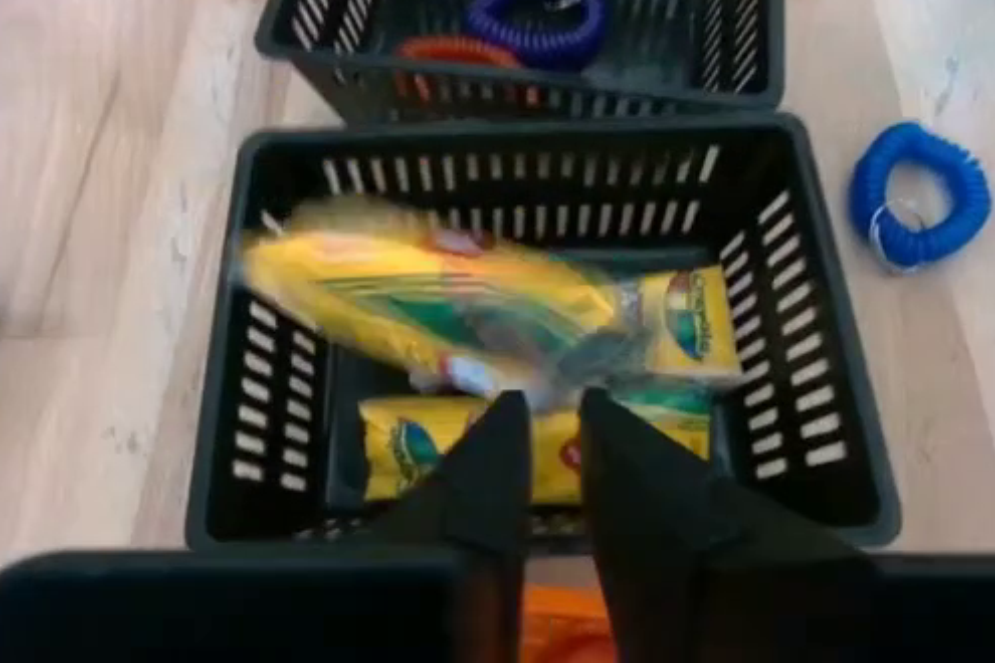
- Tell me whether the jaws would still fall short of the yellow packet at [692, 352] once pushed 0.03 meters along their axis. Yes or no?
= yes
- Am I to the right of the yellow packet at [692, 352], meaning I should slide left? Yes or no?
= no
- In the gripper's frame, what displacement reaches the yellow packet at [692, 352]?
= 0.048 meters to the right, then 0.022 meters down, then 0.073 meters forward
